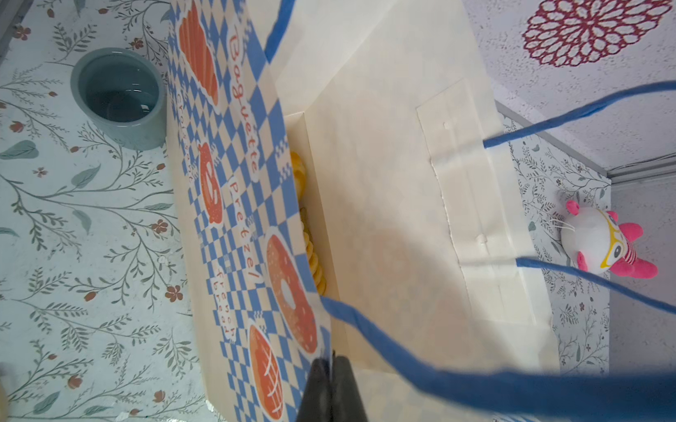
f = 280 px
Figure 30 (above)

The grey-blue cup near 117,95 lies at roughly 0.314 m from the camera.
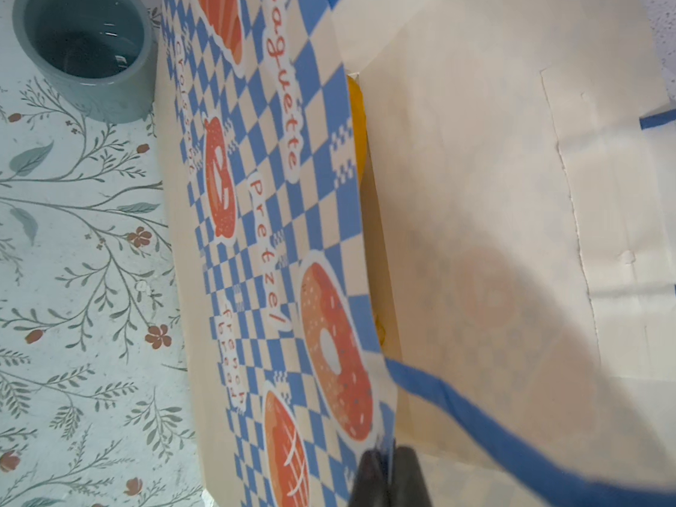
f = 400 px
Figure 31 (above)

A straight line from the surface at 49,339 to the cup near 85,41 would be 0.216 m long.
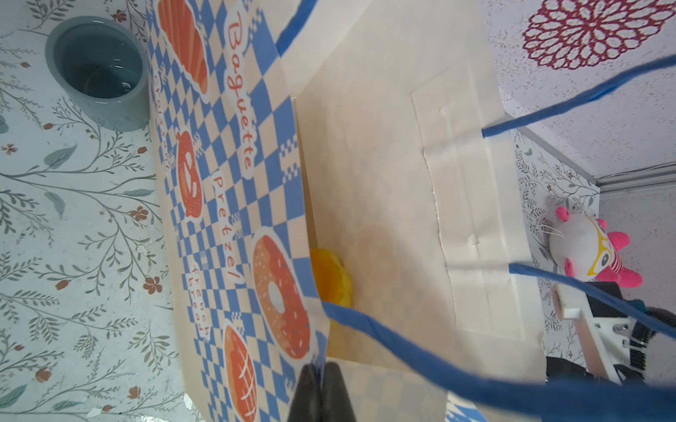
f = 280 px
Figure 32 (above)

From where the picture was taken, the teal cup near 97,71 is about 0.289 m away.
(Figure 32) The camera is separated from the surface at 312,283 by 0.089 m.
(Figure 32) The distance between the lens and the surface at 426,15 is 0.161 m.
